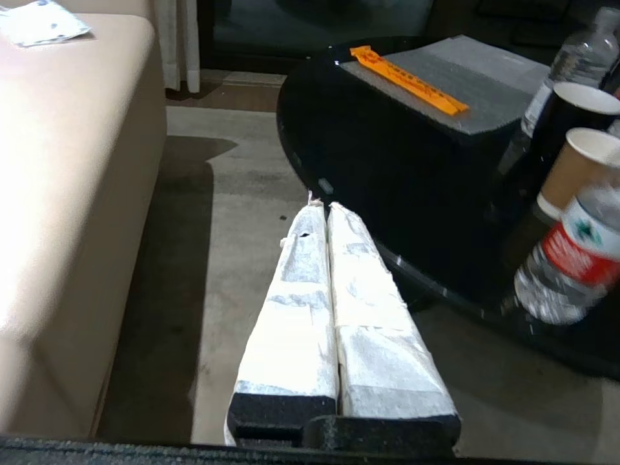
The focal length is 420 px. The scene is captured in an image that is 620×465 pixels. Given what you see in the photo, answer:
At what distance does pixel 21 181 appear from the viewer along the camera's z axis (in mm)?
449

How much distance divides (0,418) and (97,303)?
0.710 feet

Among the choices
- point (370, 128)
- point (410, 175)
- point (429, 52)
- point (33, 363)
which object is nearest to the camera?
point (33, 363)

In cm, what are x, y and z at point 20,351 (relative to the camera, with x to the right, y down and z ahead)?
(-24.3, 10.0, 33.2)

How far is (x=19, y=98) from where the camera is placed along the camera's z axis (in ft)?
1.85

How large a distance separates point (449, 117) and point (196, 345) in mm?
620

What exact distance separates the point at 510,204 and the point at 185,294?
0.65 meters

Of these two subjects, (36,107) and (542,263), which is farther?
(36,107)

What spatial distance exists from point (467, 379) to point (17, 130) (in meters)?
0.87

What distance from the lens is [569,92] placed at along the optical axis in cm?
60.4

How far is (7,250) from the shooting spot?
38.3 centimetres

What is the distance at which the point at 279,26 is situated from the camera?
1.61 m

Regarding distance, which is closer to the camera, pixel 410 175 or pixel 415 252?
pixel 415 252

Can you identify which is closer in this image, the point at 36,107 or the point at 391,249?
the point at 391,249

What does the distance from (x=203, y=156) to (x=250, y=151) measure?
0.490 feet

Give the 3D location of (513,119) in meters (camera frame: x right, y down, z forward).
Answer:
(0.347, -0.194, 0.741)

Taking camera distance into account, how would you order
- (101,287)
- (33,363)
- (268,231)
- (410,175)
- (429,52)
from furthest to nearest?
(268,231), (429,52), (410,175), (101,287), (33,363)

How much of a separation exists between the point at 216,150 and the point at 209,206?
274 mm

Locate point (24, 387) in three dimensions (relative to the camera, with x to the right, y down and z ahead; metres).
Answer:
(-0.229, 0.124, 0.317)

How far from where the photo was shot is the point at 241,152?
131.2 cm

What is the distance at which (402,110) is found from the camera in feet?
2.35

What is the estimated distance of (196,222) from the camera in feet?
3.45

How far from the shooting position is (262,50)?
1.67 m
